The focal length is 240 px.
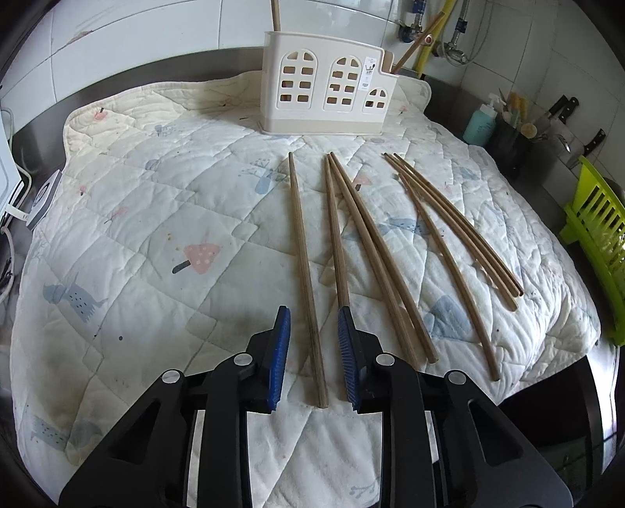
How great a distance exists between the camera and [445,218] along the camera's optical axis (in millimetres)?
226

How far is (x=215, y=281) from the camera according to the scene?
0.148 m

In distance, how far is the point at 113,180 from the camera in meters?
0.198

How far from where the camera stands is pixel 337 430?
103mm

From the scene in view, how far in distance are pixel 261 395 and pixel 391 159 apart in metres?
0.301

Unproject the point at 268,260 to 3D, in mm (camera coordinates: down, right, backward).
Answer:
(6, -32, -165)

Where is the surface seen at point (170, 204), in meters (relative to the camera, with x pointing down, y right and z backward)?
(-0.043, -0.129, -0.184)

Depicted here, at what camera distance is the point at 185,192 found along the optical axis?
0.645 ft

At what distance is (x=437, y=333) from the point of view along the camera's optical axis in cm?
14.8

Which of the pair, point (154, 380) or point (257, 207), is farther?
point (257, 207)

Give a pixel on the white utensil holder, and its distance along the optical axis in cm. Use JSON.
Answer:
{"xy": [327, 86], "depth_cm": 25.3}

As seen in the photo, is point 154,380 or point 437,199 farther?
point 437,199

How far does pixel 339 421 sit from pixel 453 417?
3.09 inches

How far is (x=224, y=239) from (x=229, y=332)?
7.2cm

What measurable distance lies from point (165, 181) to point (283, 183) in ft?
0.407

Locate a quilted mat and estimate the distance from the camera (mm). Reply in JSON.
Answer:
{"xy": [165, 219], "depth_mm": 173}

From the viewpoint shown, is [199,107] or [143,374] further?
[199,107]

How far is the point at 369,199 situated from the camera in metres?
0.225

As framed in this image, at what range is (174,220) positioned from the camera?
17.3cm
